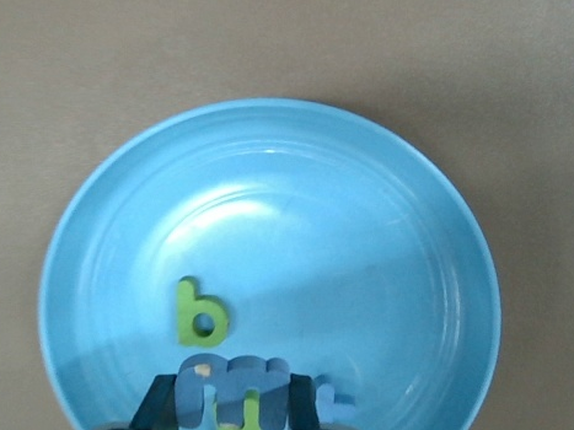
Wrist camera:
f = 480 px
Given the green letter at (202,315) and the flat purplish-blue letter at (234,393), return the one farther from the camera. The green letter
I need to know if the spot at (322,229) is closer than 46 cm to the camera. Yes
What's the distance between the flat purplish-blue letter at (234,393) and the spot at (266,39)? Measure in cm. Approx. 14.8 cm
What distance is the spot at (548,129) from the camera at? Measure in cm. Approx. 21.7 cm
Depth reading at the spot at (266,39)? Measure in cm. Approx. 21.2 cm
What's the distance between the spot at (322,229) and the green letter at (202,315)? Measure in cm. Approx. 7.0 cm
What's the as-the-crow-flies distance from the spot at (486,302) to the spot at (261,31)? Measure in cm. Approx. 15.1 cm
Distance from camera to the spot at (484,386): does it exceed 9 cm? Yes
